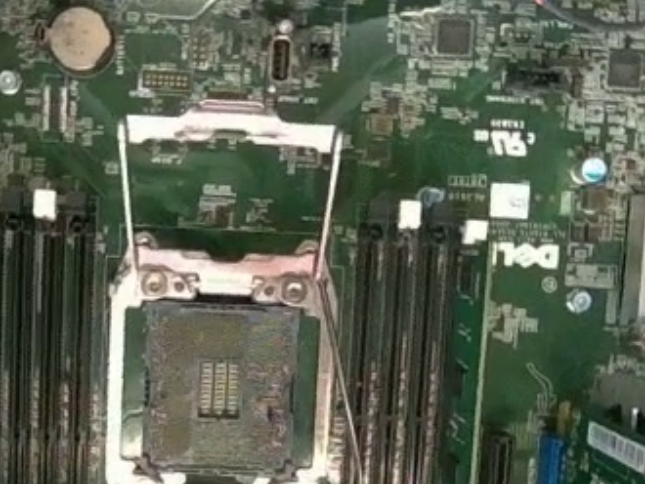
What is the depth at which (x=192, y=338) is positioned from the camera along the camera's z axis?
256 millimetres

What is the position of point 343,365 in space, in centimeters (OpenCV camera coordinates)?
(0.7, 4.2, 26.4)

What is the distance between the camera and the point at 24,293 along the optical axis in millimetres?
249

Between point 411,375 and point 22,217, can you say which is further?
point 411,375

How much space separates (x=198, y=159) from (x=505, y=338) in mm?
121

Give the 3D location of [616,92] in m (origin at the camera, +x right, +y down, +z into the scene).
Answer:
(0.098, -0.050, 0.273)

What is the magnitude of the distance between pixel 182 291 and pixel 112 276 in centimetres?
2.4

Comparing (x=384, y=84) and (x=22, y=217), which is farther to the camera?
(x=384, y=84)

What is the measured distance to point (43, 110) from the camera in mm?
253

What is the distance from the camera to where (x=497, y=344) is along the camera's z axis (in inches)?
10.64

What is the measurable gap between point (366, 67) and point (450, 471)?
0.138m

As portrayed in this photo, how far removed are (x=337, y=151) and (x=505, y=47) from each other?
0.289ft

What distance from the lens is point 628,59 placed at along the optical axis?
0.897 feet

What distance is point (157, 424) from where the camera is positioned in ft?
0.839

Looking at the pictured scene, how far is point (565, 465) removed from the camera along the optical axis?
0.845 feet

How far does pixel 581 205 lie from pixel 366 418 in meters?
0.102

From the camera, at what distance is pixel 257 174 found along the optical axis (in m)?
0.261

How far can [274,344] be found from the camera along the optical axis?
25.9cm

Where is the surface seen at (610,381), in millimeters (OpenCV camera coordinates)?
(87, 43, 241)

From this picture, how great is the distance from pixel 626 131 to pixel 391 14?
0.291ft

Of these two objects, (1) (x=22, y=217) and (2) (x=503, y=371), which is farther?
(2) (x=503, y=371)
